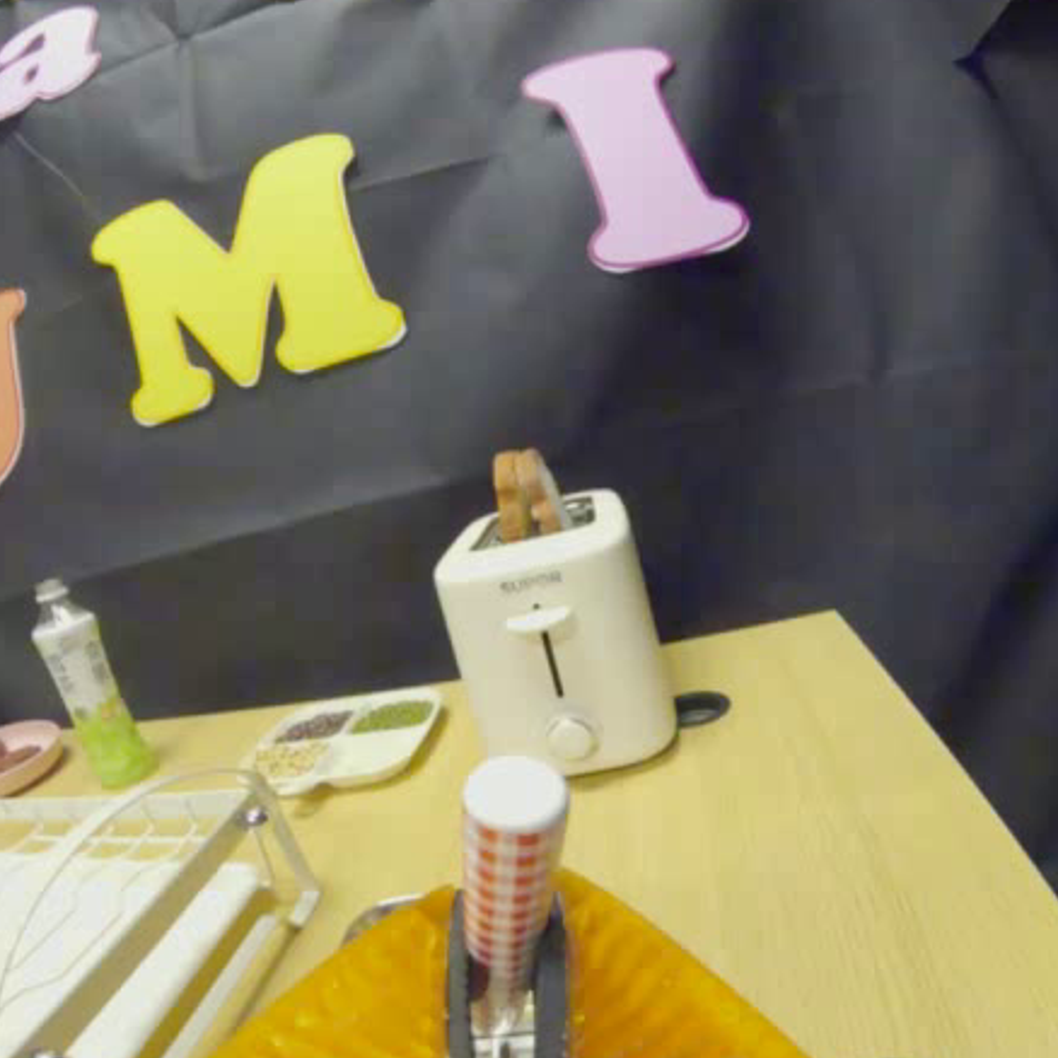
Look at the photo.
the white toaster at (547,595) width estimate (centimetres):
11.9
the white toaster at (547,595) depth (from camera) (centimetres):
43.8
